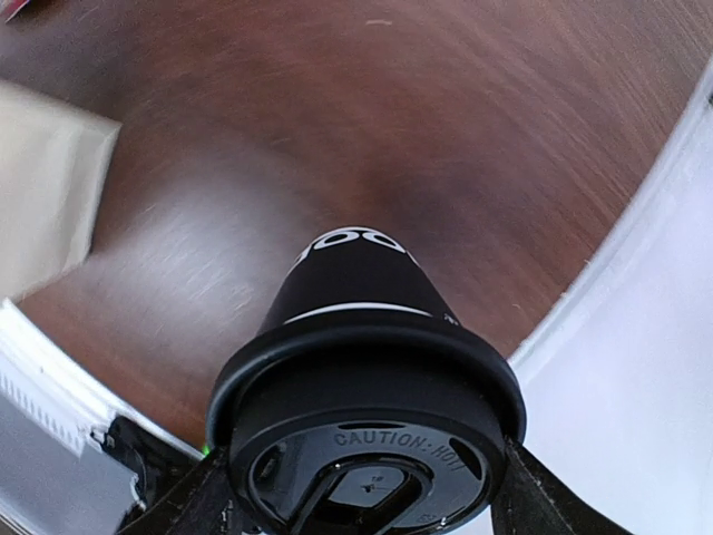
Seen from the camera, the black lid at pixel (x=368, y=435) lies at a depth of 7.4 centimetres.
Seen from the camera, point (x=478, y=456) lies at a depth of 7.6 centimetres.
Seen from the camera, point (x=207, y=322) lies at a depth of 27.3 centimetres.
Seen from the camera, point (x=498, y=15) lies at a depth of 21.9 centimetres.
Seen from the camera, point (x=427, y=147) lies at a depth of 24.6 centimetres.
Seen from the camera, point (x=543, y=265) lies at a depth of 27.5 centimetres.
